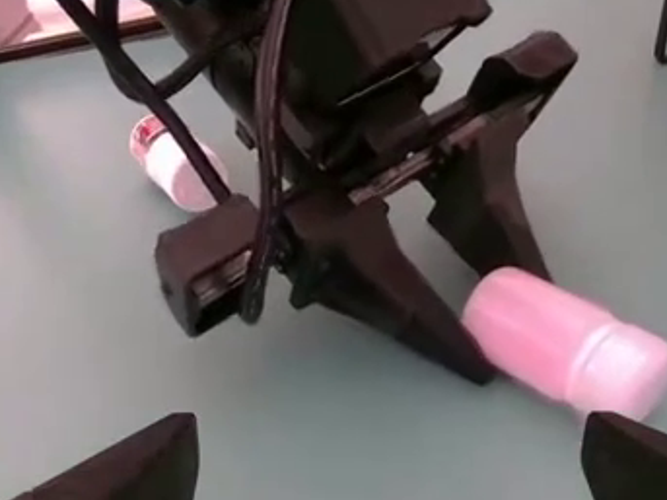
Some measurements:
tool tip to the pink bottle located at (557,343) along axis - 86 millimetres.
hand lateral shift for the pink bottle located at (557,343) - 60 millimetres to the right.
